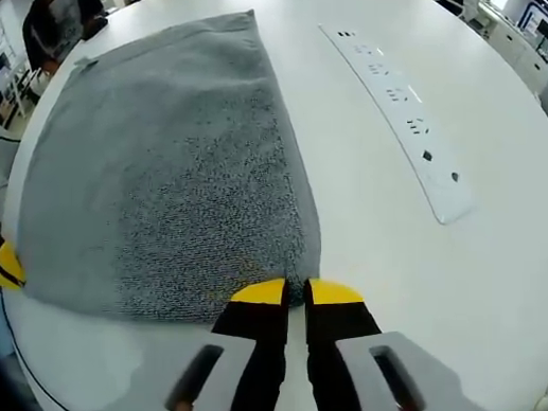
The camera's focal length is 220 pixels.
Tell me which of the white power strip at [399, 108] and the spot at [160, 61] sits nearer to the lens. Reply in plain English.
It looks like the white power strip at [399, 108] is nearer.
the spot at [227, 182] further than 300 mm from cam
True or false?
false
Camera distance of the spot at [355, 173]? In millimeters, please. A rough figure will do. Reply in plain English.
About 153 mm.
how far apart the spot at [354, 56] and the white power strip at [399, 108]
In millimeters, please. A rough figure will do. Reply in plain English.
Best guess: 88 mm.
The spot at [388, 87] to the spot at [355, 173], how far? In millimeters, please. A rough figure will do. Reply in plain English.
Straight line: 118 mm.
